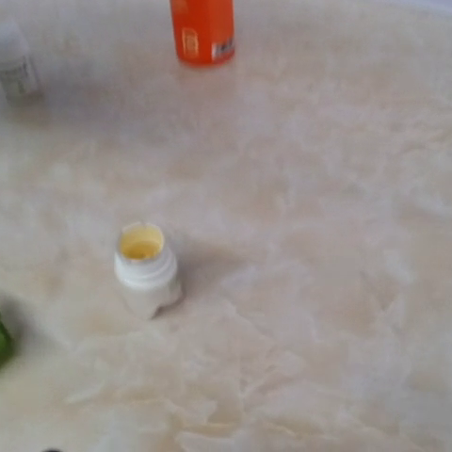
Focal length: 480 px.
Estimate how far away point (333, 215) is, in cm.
28.6
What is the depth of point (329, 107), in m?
0.362
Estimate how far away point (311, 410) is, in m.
0.206
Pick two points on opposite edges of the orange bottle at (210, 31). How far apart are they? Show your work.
True span ≈ 4.9 cm
Endpoints: (174, 33), (232, 31)
Apparent span = √((232 - 174)² + (33 - 31)²) = 58 px
